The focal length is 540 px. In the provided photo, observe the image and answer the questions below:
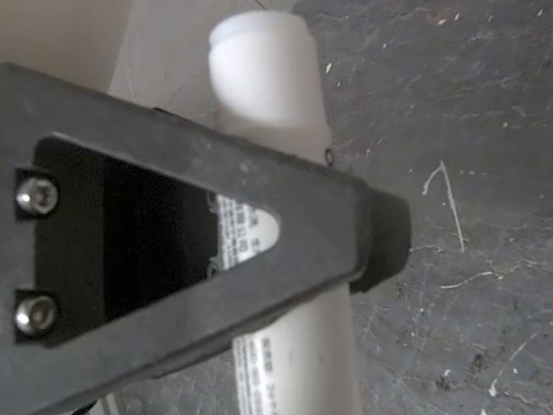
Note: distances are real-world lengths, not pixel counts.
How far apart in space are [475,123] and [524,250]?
9.9 centimetres

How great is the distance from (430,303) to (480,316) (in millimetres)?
35

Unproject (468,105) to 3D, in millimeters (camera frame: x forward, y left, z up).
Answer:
(367, -131, 65)

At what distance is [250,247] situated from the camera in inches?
4.07

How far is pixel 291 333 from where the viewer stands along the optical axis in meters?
0.099

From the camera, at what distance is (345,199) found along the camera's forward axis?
0.089m

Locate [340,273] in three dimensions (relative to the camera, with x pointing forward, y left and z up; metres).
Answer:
(0.089, -0.010, -0.010)

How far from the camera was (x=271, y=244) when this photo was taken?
0.100m

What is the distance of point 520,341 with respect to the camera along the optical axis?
27.1 cm

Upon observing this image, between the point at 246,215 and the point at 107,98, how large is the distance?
3.3 centimetres

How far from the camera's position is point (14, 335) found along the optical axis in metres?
0.103

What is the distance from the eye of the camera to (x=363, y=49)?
1.634 ft

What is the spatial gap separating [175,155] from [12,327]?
0.140ft

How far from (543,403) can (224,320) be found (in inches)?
8.48

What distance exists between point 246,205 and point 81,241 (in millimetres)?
39

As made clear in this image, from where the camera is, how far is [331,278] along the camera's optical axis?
8.9cm

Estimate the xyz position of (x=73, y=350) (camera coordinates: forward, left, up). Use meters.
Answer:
(0.101, 0.037, -0.025)

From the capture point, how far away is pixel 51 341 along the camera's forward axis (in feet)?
0.348
